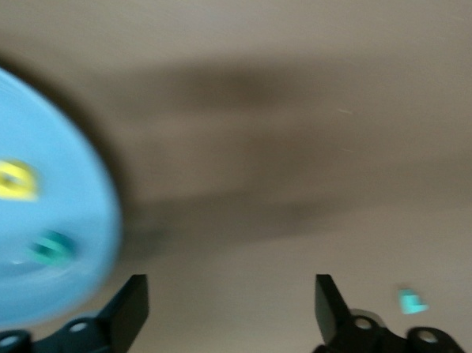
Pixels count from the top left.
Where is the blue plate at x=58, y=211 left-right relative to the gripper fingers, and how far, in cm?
12 to the left
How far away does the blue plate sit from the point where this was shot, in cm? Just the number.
21
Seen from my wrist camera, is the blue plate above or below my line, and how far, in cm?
3 up
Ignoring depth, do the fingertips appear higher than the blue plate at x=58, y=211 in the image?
no
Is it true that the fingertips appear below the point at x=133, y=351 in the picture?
no
